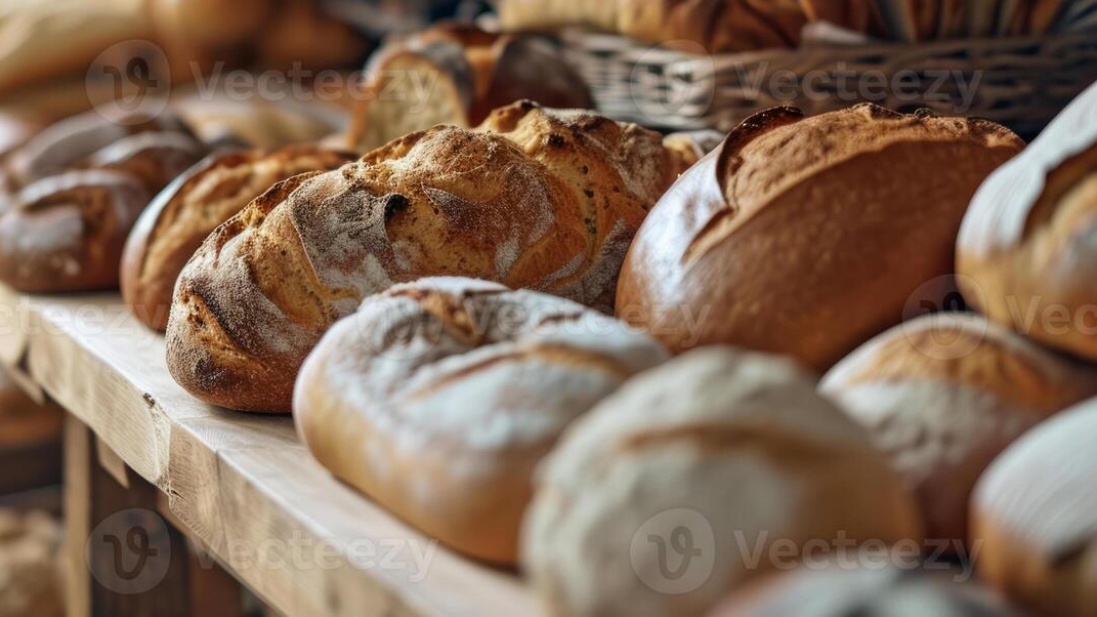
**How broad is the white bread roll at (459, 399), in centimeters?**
My estimate is 13.9 cm.

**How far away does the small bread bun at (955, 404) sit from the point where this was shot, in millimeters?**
I'd estimate 984 mm.

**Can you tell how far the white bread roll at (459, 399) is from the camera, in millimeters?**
Looks like 1021 mm.

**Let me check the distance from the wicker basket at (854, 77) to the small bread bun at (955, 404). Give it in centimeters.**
~47.3 cm

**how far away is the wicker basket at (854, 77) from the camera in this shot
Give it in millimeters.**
The camera is 1430 mm from the wicker basket at (854, 77).

